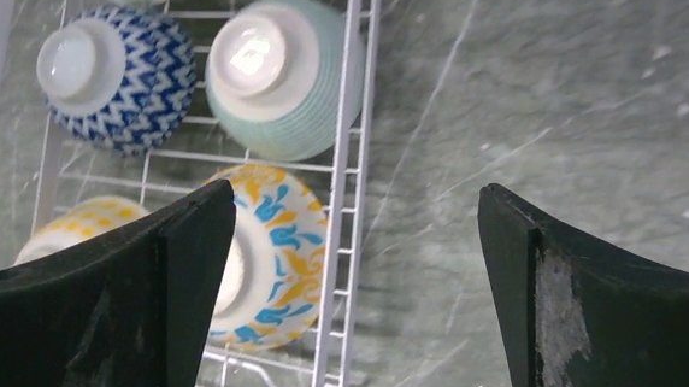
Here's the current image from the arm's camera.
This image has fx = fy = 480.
Does the blue-and-white bowl at (x=117, y=77) appear on the left or right relative to the tool tip?
left
How far does the arm still need to advance before the fingertips are even with the blue-and-white bowl at (x=117, y=77)? I need it in cm.
about 14.3 centimetres
